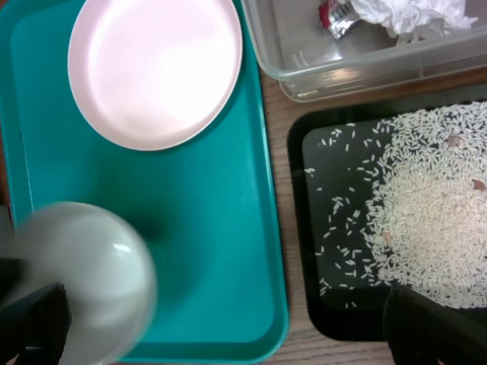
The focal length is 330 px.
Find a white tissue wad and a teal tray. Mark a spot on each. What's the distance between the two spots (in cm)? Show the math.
White tissue wad: at (414, 19), depth ≈ 22.2 cm
Teal tray: at (191, 192), depth ≈ 33.4 cm
Gap across the image ≈ 20.3 cm
Depth gap = 33.4 - 22.2 = 11.2 cm
Straight-line distance = √(gap across the image² + depth gap²) = √(20.3² + 11.2²) = 23.2 cm
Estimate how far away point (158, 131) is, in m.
0.340
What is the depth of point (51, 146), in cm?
37.9
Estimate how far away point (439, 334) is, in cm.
7.1
